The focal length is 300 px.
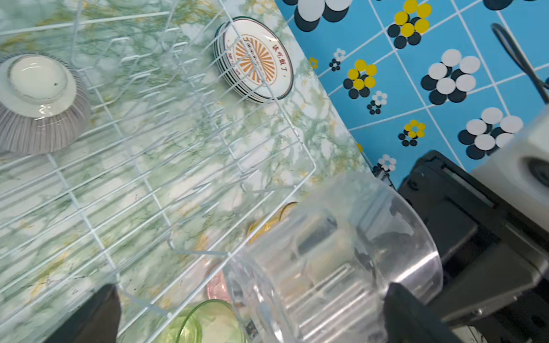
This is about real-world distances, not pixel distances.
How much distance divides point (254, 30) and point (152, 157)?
0.341 metres

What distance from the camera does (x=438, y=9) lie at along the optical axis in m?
0.613

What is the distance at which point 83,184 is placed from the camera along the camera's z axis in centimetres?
34.4

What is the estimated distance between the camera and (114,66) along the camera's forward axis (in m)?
0.409

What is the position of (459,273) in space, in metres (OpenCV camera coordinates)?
(0.092, 0.046, 0.165)

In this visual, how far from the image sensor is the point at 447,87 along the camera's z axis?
26.46 inches

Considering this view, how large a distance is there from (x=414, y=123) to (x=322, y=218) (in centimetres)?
69.5

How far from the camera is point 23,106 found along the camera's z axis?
0.868 feet

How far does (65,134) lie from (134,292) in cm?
19.3

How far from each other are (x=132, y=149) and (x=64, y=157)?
0.270 feet

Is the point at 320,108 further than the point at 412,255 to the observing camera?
Yes

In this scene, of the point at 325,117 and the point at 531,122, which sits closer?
the point at 531,122

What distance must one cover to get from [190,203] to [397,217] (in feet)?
1.147

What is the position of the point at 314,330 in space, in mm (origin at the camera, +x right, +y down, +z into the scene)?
(16, 59, 130)

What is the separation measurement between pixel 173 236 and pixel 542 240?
37.4 centimetres

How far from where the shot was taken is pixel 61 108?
28.7cm

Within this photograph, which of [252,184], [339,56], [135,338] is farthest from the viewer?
[339,56]

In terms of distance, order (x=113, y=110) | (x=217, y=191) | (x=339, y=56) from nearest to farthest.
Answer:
(x=113, y=110) < (x=217, y=191) < (x=339, y=56)

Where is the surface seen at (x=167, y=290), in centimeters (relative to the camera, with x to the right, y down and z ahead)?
(-13.8, 14.0, 39.1)

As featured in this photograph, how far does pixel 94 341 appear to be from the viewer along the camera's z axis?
0.084 meters

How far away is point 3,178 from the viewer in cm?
30.1

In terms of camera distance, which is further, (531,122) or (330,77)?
(330,77)

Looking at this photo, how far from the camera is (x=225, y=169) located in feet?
1.642
